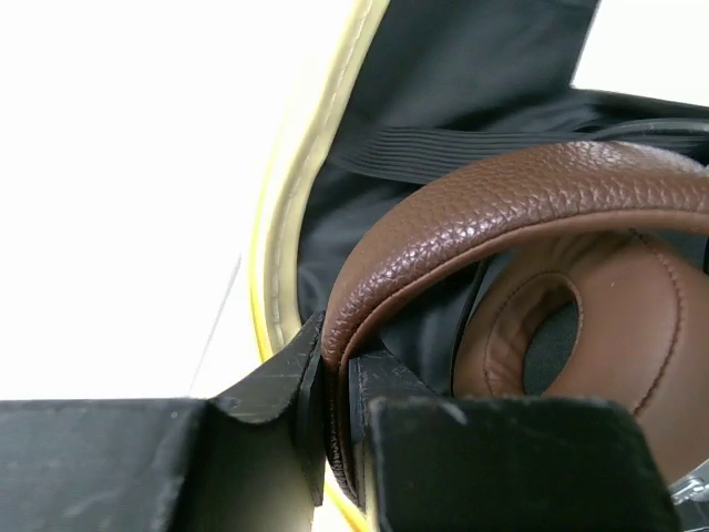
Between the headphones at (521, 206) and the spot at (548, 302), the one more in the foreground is the headphones at (521, 206).
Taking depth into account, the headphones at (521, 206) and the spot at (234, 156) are 29.8 centimetres apart.
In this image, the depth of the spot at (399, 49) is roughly 16.3 centimetres.
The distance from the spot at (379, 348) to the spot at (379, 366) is 1.1 centimetres.
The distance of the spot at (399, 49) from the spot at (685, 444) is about 15.2 centimetres.
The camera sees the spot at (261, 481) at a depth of 5.8 centimetres.
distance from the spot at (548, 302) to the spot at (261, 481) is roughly 10.3 centimetres
